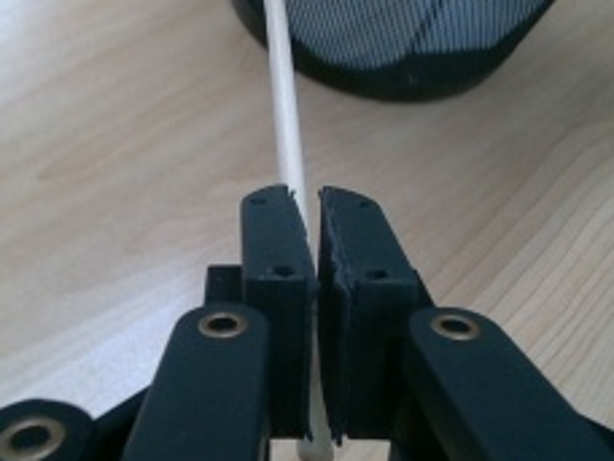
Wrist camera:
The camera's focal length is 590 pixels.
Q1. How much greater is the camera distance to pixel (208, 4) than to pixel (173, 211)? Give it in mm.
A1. 71

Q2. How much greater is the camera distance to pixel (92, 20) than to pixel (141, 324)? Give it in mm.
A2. 75

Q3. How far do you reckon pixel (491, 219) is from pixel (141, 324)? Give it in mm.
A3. 186

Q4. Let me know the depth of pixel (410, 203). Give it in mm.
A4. 306

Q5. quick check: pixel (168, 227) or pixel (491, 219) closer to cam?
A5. pixel (168, 227)

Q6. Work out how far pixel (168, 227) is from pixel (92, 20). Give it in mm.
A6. 136

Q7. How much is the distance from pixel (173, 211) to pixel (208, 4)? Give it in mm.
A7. 143

